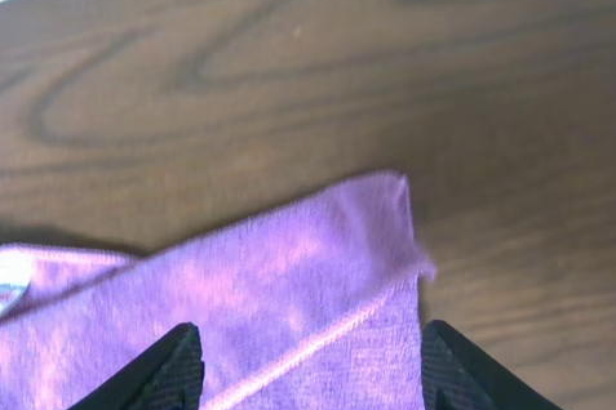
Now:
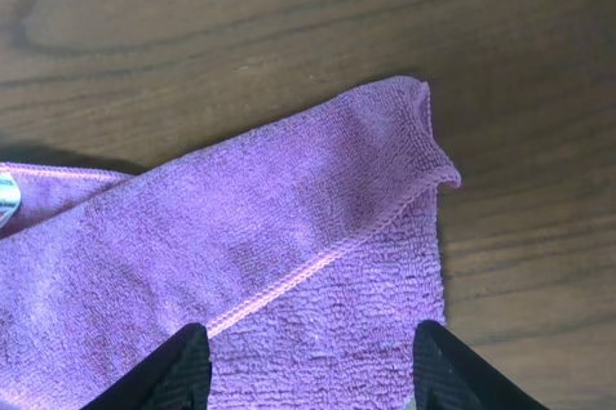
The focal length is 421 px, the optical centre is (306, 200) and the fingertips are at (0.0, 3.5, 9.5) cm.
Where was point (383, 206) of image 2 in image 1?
[368, 293]
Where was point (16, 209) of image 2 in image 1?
[24, 292]
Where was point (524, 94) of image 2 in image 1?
[493, 187]
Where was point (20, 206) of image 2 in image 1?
[28, 289]
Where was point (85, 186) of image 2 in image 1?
[92, 271]
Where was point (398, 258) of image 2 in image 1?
[382, 344]
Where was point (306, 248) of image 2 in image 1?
[298, 334]
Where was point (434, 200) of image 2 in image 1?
[414, 288]
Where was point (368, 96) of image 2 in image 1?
[352, 192]
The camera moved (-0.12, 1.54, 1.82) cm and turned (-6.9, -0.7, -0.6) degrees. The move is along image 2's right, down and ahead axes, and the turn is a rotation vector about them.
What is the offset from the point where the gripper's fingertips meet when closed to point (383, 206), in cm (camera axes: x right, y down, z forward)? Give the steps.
In image 1: (368, 293)
Lens distortion: small
With the camera's turn undone = (368, 293) rotated by (6.9, 0.7, 0.6) degrees = (371, 242)
Parallax in y = 242 − 206 = 36 px
Pixels from centre = 242 − 200 = 42 px
Depth = (focal length × move down − pixels from centre × move ahead) ÷ parallax = (421 × 1.54 − 42 × 1.82) ÷ 36 = (648.34 − 76.44) ÷ 36 = 571.9 ÷ 36 = 15.9 cm
Right of the camera = (x − centre x) × depth ÷ focal length = (383 − 306) × 15.9 ÷ 421 = 2.9 cm
Down from the camera = (y − centre y) × depth ÷ focal length = (206 − 200) × 15.9 ÷ 421 = 0.2 cm
Offset = (right, down, depth) − fingertips = (2.9, 0.2, 15.9) − (0.0, 3.5, 9.5) = (2.9, -3.3, 6.4) cm
Would the fingertips close on that exact spot? no
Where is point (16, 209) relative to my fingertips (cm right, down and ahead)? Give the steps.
In image 1: (24, 292)
Lens distortion: small
With the camera's turn undone = (24, 292) rotated by (6.9, 0.7, 0.6) degrees = (36, 237)
Parallax in y = 237 − 209 = 28 px
Pixels from centre = 237 − 200 = 37 px
Depth = (focal length × move down − pixels from centre × move ahead) ÷ parallax = (421 × 1.54 − 37 × 1.82) ÷ 28 = (648.34 − 67.34) ÷ 28 = 581 ÷ 28 = 20.8 cm
Right of the camera ≈ -14.5 cm
Down from the camera ≈ 0.4 cm
Offset = (right, down, depth) − fingertips = (-14.5, 0.4, 20.8) − (0.0, 3.5, 9.5) = (-14.5, -3.1, 11.3) cm
Would the fingertips close on that exact spot? no
